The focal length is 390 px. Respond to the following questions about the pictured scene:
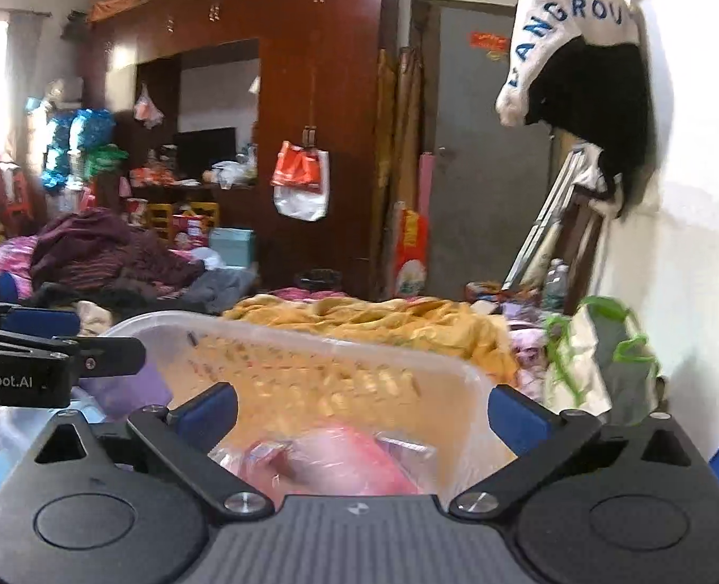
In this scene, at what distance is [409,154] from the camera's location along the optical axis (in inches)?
96.85

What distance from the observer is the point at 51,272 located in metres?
1.017

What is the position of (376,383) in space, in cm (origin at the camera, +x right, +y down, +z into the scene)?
(1.2, 6.4, 27.3)

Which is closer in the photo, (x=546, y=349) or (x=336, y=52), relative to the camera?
(x=546, y=349)

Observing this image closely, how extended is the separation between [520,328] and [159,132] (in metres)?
3.116

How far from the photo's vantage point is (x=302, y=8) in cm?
198.1

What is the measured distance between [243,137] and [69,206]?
1520mm

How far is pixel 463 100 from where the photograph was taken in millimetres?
2241

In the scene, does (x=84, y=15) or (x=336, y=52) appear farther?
(x=84, y=15)

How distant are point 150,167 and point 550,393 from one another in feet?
10.287

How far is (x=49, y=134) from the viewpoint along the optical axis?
2.330 m

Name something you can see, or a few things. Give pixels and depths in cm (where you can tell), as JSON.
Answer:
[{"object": "basket", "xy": [316, 341], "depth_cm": 27.9}, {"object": "pink packet", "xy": [337, 458]}]

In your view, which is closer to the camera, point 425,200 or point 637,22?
point 637,22

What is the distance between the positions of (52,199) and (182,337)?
332.5 centimetres

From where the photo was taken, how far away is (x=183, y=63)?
8.558 ft

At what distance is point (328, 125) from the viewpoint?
2209 mm

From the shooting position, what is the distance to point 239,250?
8.039ft

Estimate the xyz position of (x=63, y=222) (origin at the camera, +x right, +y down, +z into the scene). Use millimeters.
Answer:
(-1085, -256, 1135)
